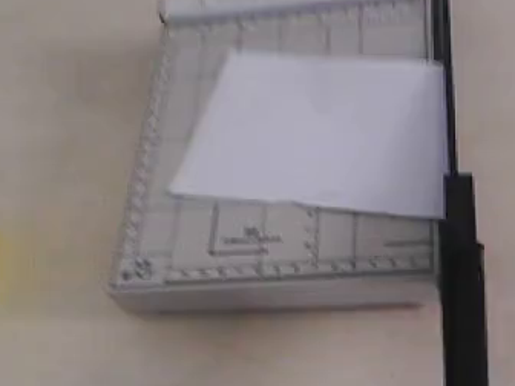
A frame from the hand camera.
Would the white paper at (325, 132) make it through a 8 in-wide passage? yes
